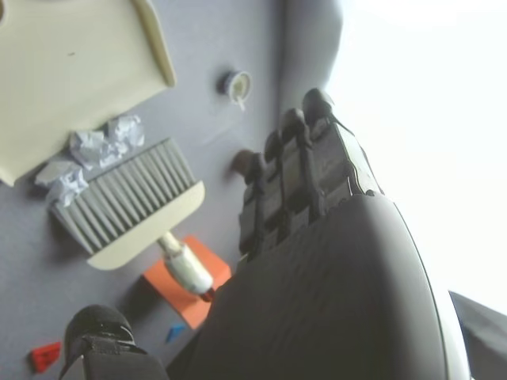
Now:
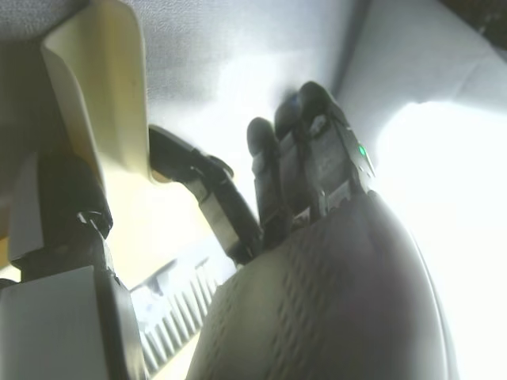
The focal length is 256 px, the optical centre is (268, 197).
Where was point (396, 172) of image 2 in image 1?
[361, 42]
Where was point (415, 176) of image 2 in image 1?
[380, 41]
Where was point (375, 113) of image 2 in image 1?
out of view
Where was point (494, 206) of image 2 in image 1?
[467, 57]
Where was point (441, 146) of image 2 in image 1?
out of view
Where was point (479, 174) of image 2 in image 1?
[441, 18]
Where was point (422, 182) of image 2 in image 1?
[389, 47]
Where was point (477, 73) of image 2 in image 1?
out of view
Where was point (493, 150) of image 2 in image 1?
out of view
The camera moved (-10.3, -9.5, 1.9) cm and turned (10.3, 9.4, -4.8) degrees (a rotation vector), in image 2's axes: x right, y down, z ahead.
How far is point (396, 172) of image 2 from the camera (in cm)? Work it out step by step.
In image 1: (361, 42)
Lens distortion: small
Corrected for the turn = (361, 42) rotated by (-10.3, -9.4, 4.8) degrees = (319, 110)
Disparity in x = 319 − 396 = -77 px
Pixels from centre = 319 − 268 = 51 px
Depth = (focal length × move right − pixels from centre × move ahead) ÷ disparity = (256 × (-10.3) − 51 × 1.9) ÷ (-77) = (-2636.8 − 96.9) ÷ (-77) = -2733.7 ÷ (-77) = 35.5 cm
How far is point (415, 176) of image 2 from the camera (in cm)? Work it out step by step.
In image 1: (380, 41)
Lens distortion: small
Corrected for the turn = (380, 41) rotated by (-10.3, -9.4, 4.8) degrees = (335, 112)
Disparity in x = 335 − 415 = -80 px
Pixels from centre = 335 − 268 = 67 px
Depth = (focal length × move right − pixels from centre × move ahead) ÷ disparity = (256 × (-10.3) − 67 × 1.9) ÷ (-80) = (-2636.8 − 127.3) ÷ (-80) = -2764.1 ÷ (-80) = 34.6 cm
